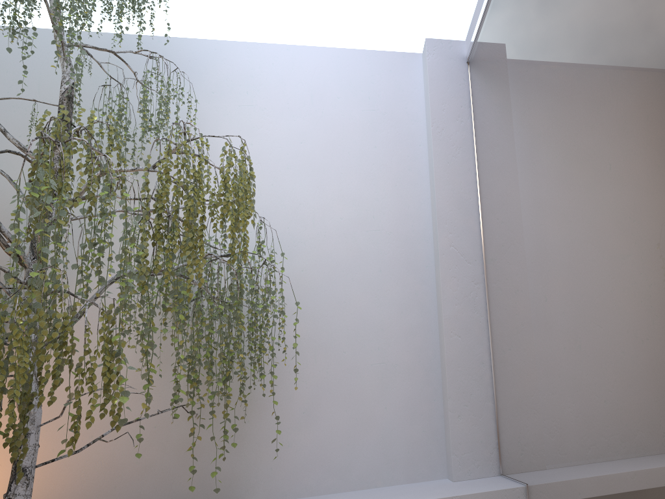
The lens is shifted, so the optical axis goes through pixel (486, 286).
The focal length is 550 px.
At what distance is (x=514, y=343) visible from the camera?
295cm

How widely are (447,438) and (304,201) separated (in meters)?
1.78

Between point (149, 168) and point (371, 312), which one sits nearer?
point (149, 168)

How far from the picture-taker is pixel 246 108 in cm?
359

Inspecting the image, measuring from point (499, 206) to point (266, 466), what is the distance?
200 centimetres

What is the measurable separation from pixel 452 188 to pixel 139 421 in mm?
2264

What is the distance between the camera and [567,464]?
2.27 metres

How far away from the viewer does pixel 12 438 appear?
1752mm

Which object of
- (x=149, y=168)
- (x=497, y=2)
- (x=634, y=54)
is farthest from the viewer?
(x=497, y=2)

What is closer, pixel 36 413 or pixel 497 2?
pixel 36 413

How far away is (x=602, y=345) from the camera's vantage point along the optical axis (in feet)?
6.36

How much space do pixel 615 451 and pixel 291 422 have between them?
2.12 metres

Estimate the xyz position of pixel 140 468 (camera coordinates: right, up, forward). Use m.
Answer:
(-1.89, -1.00, 3.01)

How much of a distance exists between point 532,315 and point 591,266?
0.70 meters

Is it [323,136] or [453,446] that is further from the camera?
[323,136]

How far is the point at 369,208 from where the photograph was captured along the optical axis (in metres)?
3.64

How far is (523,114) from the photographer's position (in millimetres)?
2712

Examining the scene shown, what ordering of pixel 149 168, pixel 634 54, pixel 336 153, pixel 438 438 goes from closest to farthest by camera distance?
pixel 634 54, pixel 149 168, pixel 438 438, pixel 336 153

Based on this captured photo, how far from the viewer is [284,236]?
3470 mm

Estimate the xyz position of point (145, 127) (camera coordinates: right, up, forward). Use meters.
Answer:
(-1.89, 0.87, 2.99)

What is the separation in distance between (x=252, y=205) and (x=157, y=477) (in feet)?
5.68

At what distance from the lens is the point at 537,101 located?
2.52m

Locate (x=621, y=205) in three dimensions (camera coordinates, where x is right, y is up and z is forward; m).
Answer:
(0.44, 0.26, 1.78)
